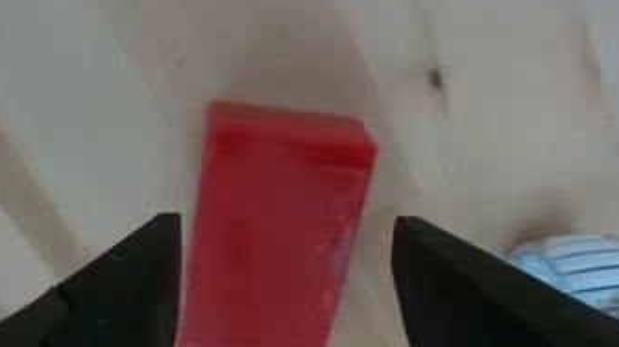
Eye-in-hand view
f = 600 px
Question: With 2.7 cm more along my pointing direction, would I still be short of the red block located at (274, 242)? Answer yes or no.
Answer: no

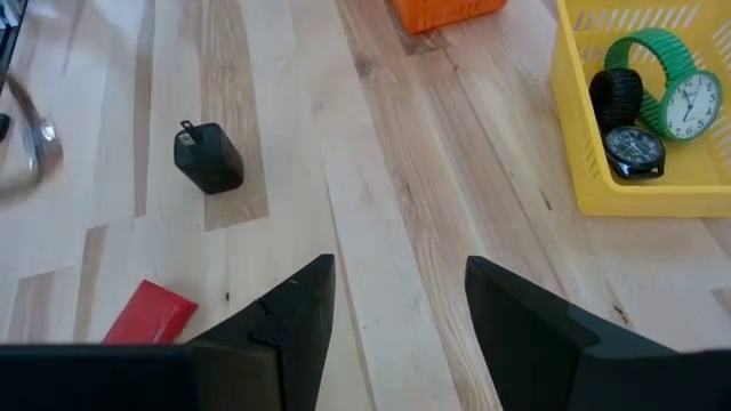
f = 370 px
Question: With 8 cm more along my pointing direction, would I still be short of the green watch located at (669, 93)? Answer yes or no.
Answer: yes

